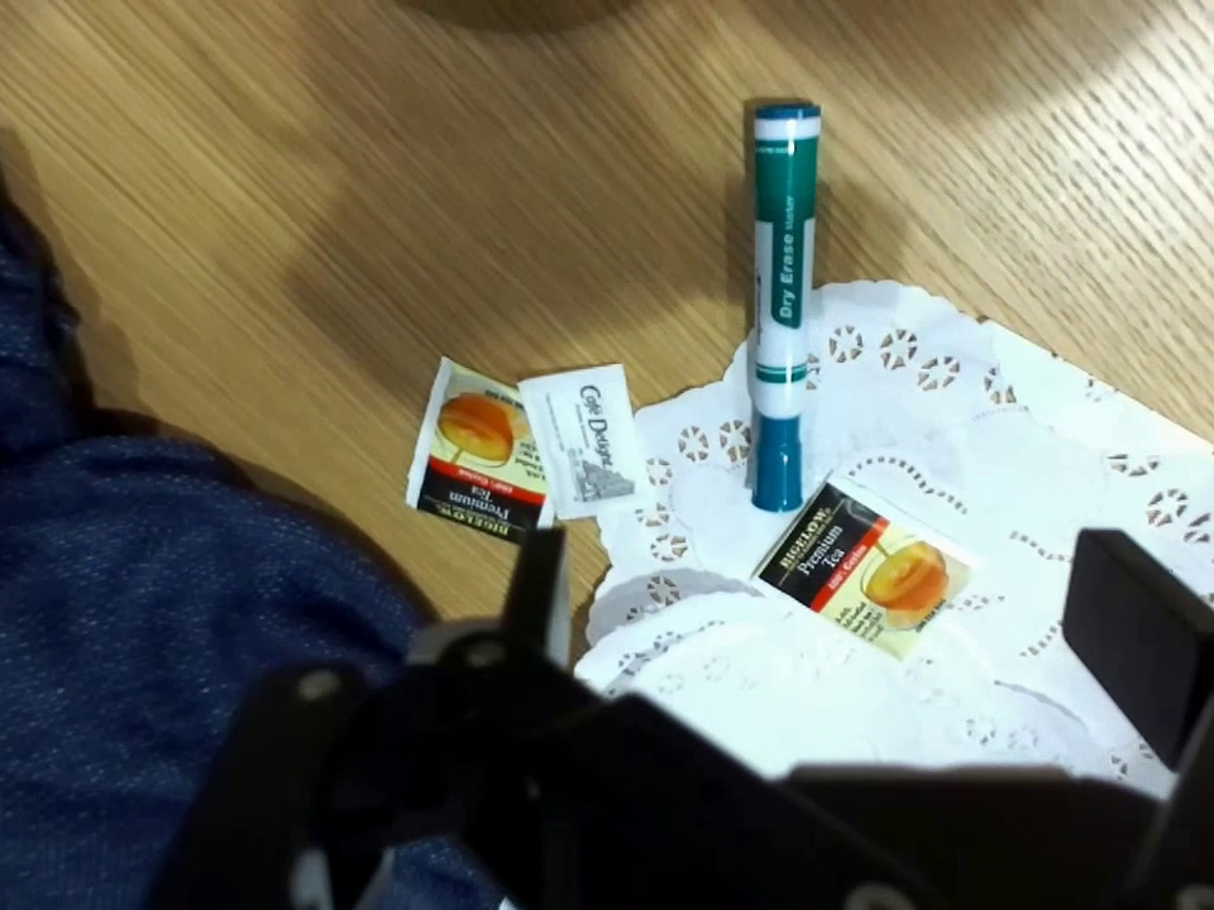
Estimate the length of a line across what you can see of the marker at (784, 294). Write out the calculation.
Actual span ≈ 13.4 cm
Edges: (781, 511), (787, 104)
Span in the image = √((787 - 781)² + (511 - 104)²) = 407 px
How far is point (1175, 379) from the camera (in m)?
0.294
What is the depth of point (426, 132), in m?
0.304
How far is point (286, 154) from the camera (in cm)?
31.6
